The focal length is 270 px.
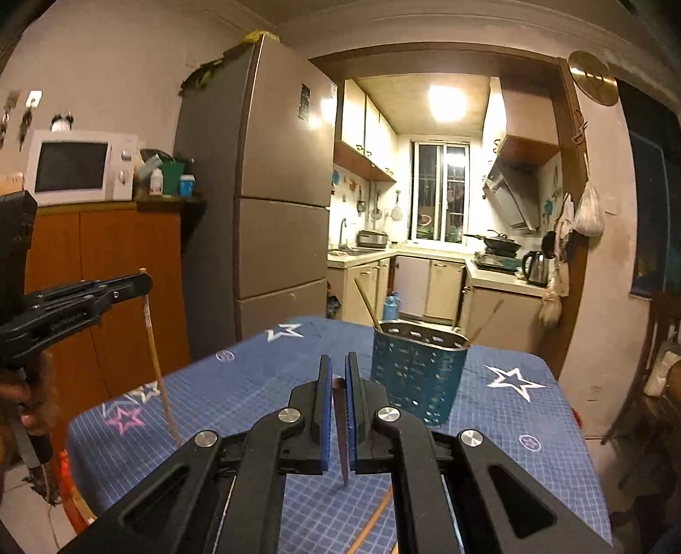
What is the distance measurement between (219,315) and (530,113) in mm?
2000

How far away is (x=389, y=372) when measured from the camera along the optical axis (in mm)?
400

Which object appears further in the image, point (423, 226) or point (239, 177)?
point (423, 226)

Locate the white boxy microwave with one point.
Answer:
[79,166]

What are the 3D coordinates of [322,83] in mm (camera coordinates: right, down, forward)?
(-84, -947, 1082)

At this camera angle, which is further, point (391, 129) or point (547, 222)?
point (391, 129)

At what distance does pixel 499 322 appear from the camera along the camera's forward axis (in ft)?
4.603

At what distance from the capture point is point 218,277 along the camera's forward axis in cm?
95.5

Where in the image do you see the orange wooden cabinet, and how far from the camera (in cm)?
(127, 242), 70.2 cm

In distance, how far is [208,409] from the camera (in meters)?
0.377

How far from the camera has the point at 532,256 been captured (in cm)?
139.6

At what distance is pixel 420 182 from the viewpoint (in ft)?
11.106

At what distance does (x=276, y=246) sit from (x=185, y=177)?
0.452 metres

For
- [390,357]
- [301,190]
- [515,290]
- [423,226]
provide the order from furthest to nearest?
[423,226]
[515,290]
[301,190]
[390,357]

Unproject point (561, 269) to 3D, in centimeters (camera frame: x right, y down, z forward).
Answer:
(113.9, -5.8, 106.0)

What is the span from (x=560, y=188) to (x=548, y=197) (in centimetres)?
25.8

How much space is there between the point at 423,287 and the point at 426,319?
383 millimetres

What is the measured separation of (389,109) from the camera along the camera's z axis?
8.221ft

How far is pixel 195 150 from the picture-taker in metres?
0.982
